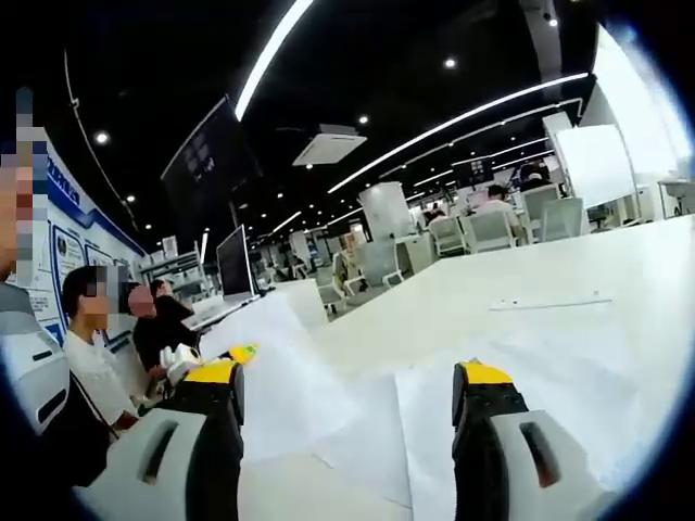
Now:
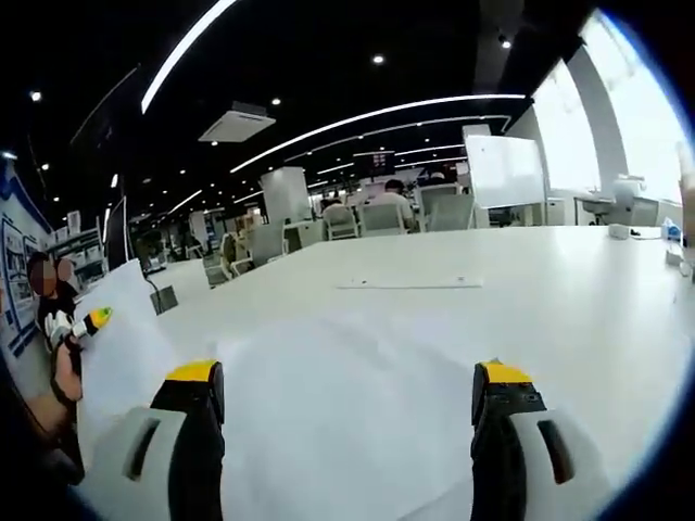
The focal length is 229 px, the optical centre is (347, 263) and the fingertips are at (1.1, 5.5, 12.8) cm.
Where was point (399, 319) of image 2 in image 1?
[558, 339]
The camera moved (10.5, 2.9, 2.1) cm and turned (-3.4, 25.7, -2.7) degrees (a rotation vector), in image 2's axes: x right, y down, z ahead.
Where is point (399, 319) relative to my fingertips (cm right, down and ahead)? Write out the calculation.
Same point in image 1: (558, 339)
Lens distortion: too large to triangulate
Estimated depth ≈ 30.8 cm
Right of the camera ≈ 7.2 cm
Down from the camera ≈ 7.8 cm
From the fingertips = (right, down, depth) - fingertips = (7.2, 7.8, 30.8) - (1.1, 5.5, 12.8) = (6.1, 2.3, 18.0) cm
Between the fingers? no
